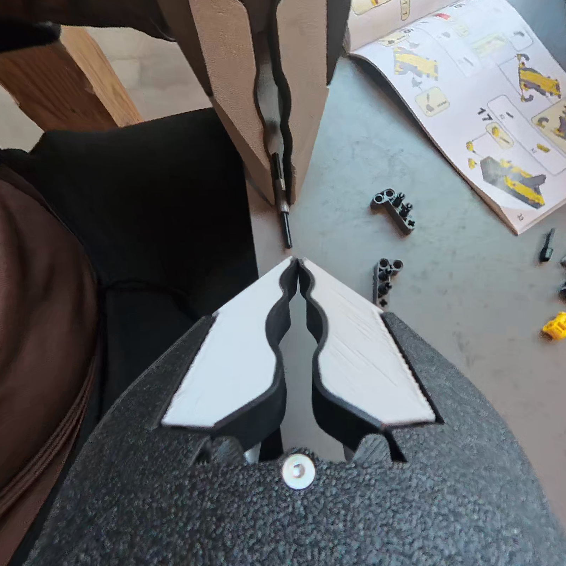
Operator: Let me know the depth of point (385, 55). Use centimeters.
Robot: About 20.7 cm.
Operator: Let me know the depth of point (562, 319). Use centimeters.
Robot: About 14.9 cm.
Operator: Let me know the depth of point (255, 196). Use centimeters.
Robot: About 18.9 cm.
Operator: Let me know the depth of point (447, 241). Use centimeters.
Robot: About 17.4 cm.
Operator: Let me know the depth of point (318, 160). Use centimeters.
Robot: About 19.5 cm.
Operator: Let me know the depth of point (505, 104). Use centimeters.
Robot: About 19.9 cm.
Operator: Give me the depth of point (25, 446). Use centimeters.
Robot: About 20.4 cm.
